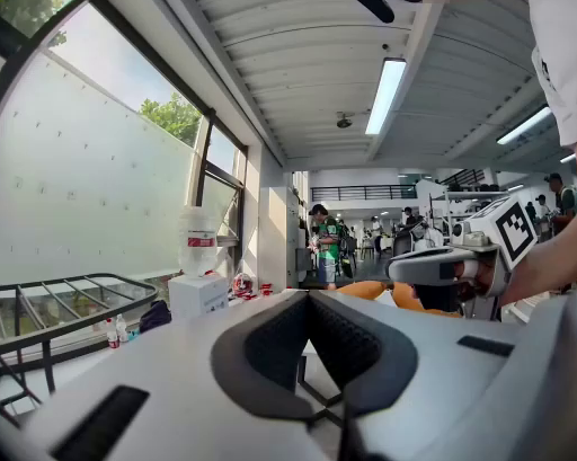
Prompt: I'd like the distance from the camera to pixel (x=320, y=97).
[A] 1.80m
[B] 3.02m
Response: A

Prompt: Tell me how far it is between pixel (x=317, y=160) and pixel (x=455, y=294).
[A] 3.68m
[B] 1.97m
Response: A

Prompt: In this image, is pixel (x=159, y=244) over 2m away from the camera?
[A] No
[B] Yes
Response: A

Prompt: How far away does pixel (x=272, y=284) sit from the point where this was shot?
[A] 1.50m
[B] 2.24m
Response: B

